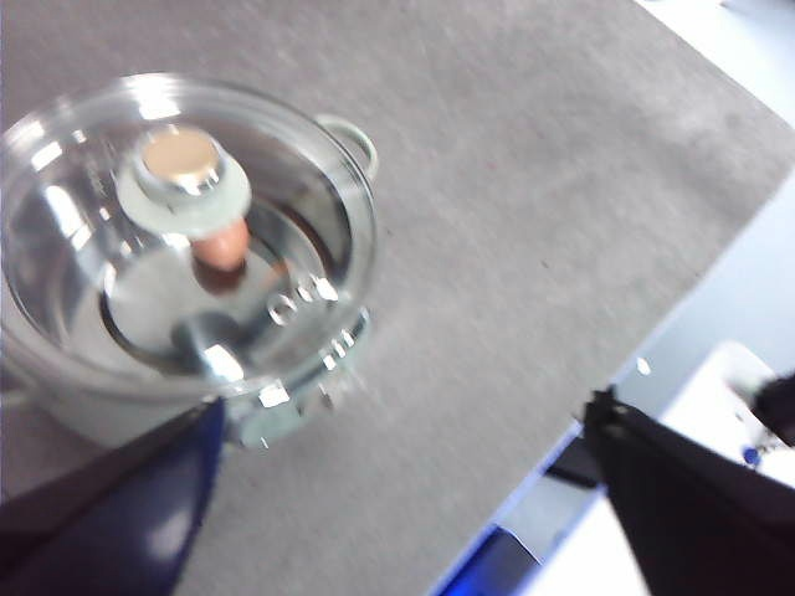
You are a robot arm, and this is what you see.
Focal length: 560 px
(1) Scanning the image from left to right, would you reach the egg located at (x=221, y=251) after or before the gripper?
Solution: Before.
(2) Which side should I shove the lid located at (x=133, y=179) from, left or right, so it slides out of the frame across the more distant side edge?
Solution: Left.
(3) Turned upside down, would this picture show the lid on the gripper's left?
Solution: No.
